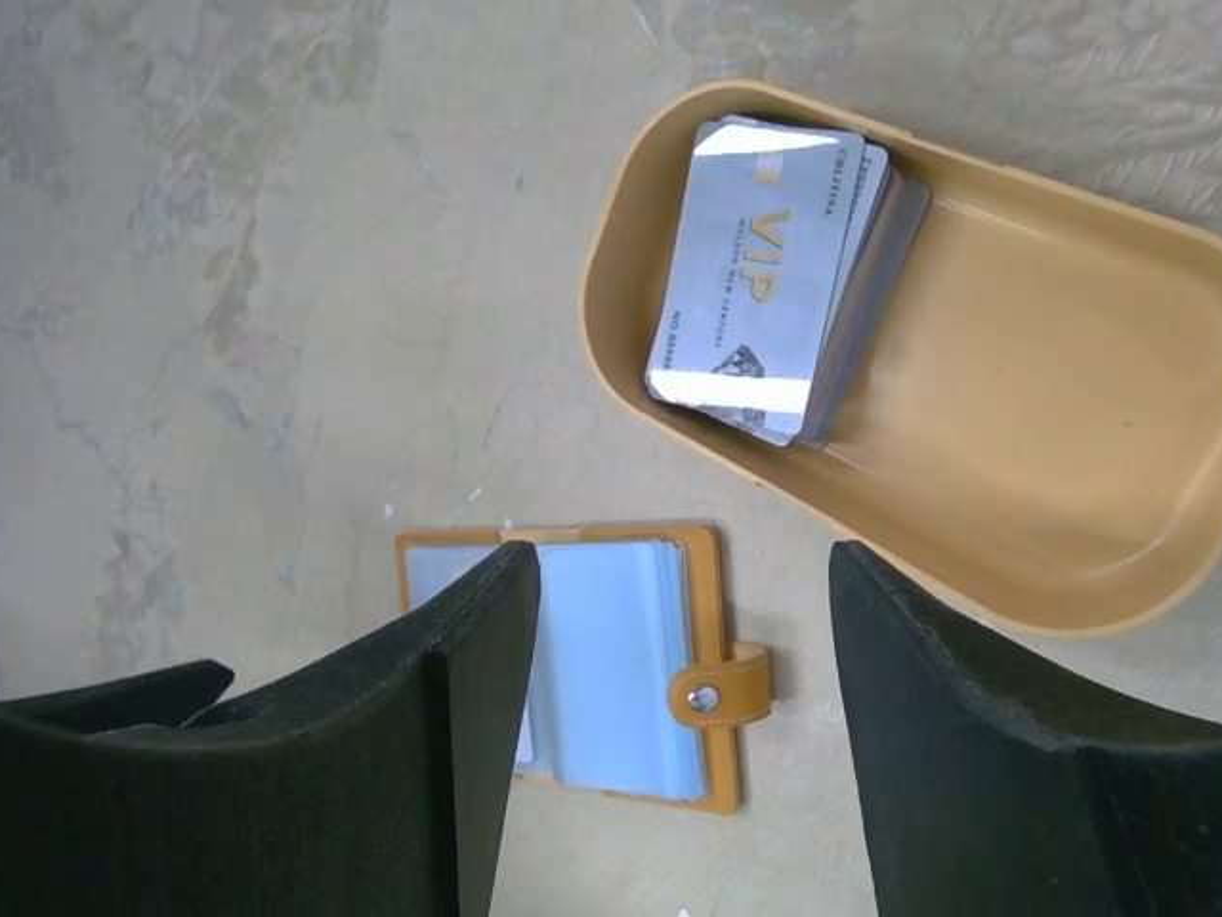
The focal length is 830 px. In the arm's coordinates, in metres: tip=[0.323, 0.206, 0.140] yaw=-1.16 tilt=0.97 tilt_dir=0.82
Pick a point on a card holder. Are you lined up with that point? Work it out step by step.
Card holder: pixel (638, 707)
Spot straight below the gripper: (881, 510)
Error right in the image ~ -0.091 m
Error up in the image ~ -0.075 m
Image right, in the arm's axes = (cos(yaw), sin(yaw)) = (cos(-1.16), sin(-1.16)) = (0.399, -0.917)
Image up, in the arm's axes = (-sin(yaw), cos(yaw)) = (0.917, 0.399)
Move = error right * image right + error up * image up = -0.091 * (0.399, -0.917) + (-0.075) * (0.917, 0.399) = (-0.105, 0.054) m
Goal = tip + move = (0.323, 0.206) + (-0.105, 0.054) = (0.218, 0.260) m
Length of the move = sqrt((-0.105)**2 + 0.054**2) = 0.118 m
Lined up (within 0.02 m)? 0.118 >= 0.02, so no
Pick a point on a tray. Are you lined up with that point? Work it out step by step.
Tray: pixel (1066, 430)
Spot straight below the gripper: (881, 510)
Error right in the image ~ 0.051 m
Error up in the image ~ 0.024 m
Image right, in the arm's axes = (cos(yaw), sin(yaw)) = (cos(-1.16), sin(-1.16)) = (0.399, -0.917)
Image up, in the arm's axes = (-sin(yaw), cos(yaw)) = (0.917, 0.399)
Move = error right * image right + error up * image up = 0.051 * (0.399, -0.917) + 0.024 * (0.917, 0.399) = (0.042, -0.037) m
Goal = tip + move = (0.323, 0.206) + (0.042, -0.037) = (0.365, 0.169) m
Length of the move = sqrt(0.042**2 + (-0.037)**2) = 0.056 m
Lined up (within 0.02 m)? 0.056 >= 0.02, so no
